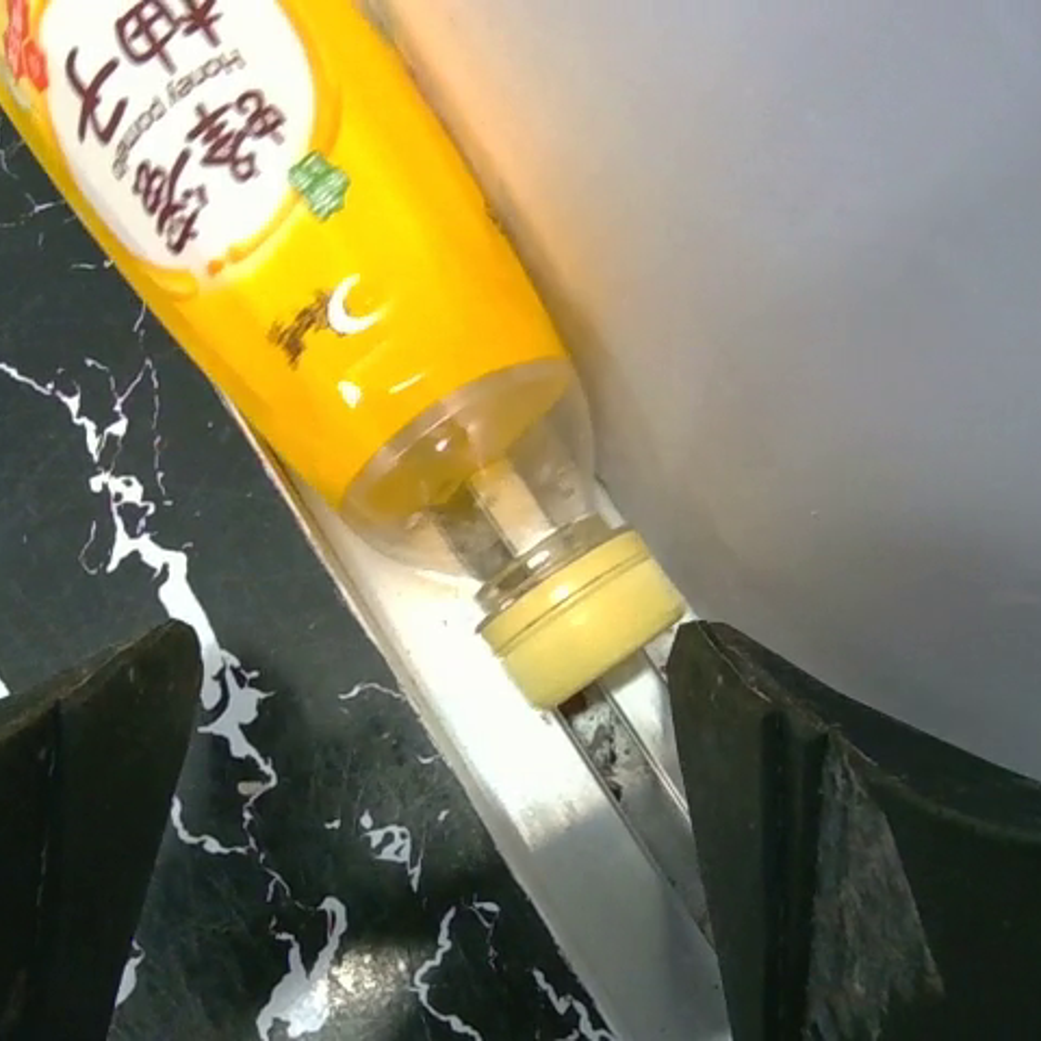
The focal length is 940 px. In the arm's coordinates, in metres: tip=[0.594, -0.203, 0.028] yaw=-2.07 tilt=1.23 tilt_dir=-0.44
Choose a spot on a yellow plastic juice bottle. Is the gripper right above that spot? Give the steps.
Yellow plastic juice bottle: at (228, 129)
Spot straight below the gripper: (441, 651)
Error right in the image ~ -0.025 m
Error up in the image ~ 0.074 m
Image right, in the arm's axes = (cos(yaw), sin(yaw)) = (cos(-2.07), sin(-2.07)) = (-0.479, -0.878)
Image up, in the arm's axes = (-sin(yaw), cos(yaw)) = (0.878, -0.479)
Move = error right * image right + error up * image up = -0.025 * (-0.479, -0.878) + 0.074 * (0.878, -0.479) = (0.077, -0.013) m
Target = tip + move = (0.594, -0.203) + (0.077, -0.013) = (0.671, -0.216) m
Distance to move = sqrt(0.077**2 + (-0.013)**2) = 0.078 m
Lined up (within 0.02 m)? 0.078 >= 0.02, so no
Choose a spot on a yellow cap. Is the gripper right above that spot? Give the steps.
Yellow cap: at (606, 606)
Spot straight below the gripper: (441, 651)
Error right in the image ~ 0.027 m
Error up in the image ~ 0.002 m
Image right, in the arm's axes = (cos(yaw), sin(yaw)) = (cos(-2.07), sin(-2.07)) = (-0.479, -0.878)
Image up, in the arm's axes = (-sin(yaw), cos(yaw)) = (0.878, -0.479)
Move = error right * image right + error up * image up = 0.027 * (-0.479, -0.878) + 0.002 * (0.878, -0.479) = (-0.011, -0.025) m
Target = tip + move = (0.594, -0.203) + (-0.011, -0.025) = (0.583, -0.228) m
Distance to move = sqrt((-0.011)**2 + (-0.025)**2) = 0.027 m
Lined up (within 0.02 m)? 0.027 >= 0.02, so no
